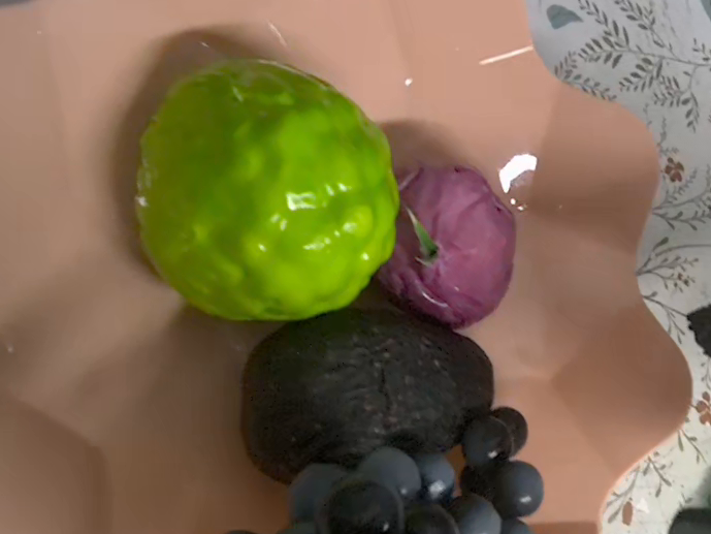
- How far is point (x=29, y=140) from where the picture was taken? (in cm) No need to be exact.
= 21
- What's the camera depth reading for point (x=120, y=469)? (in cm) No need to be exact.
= 22
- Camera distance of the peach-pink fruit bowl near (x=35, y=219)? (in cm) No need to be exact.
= 21
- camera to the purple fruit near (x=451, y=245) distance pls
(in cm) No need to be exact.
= 24
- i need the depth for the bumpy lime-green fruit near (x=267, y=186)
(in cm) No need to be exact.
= 20
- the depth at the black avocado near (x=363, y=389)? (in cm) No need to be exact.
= 22
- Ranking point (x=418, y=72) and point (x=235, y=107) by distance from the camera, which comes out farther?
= point (x=418, y=72)
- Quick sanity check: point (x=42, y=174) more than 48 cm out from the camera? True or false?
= False
